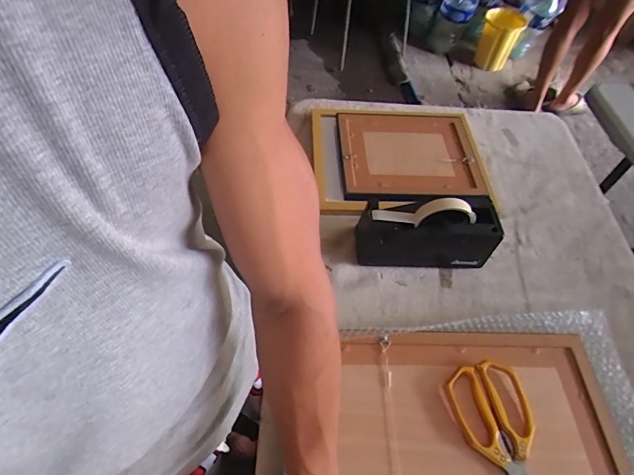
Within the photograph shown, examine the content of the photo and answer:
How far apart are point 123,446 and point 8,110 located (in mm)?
250

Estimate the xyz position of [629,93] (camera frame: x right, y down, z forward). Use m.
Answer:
(0.705, -0.326, 0.913)

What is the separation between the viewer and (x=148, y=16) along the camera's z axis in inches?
5.79

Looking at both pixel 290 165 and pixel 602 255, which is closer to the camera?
pixel 290 165

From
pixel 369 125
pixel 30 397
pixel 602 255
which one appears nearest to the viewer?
pixel 30 397

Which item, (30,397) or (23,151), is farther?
(30,397)

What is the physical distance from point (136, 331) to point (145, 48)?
5.90 inches

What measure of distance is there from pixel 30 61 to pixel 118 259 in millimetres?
86

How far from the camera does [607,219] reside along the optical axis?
743mm

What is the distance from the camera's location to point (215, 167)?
0.22m

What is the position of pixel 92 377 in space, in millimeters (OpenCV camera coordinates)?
(-124, 77, 223)

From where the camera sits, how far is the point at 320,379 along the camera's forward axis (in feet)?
1.08

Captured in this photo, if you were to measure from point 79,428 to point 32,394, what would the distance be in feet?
0.19

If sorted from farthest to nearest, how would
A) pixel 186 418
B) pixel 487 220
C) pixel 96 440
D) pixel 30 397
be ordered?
pixel 487 220, pixel 186 418, pixel 96 440, pixel 30 397

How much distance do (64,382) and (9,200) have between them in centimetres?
11.8

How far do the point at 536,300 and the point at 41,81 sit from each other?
675 millimetres

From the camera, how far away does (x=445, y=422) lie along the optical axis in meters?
0.50

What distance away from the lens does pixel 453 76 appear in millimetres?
2302

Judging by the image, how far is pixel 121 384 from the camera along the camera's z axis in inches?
9.56

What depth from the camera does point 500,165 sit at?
829 mm

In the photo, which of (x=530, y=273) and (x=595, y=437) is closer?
(x=595, y=437)

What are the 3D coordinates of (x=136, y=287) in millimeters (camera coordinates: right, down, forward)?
(-92, 26, 206)

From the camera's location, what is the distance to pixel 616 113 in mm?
914
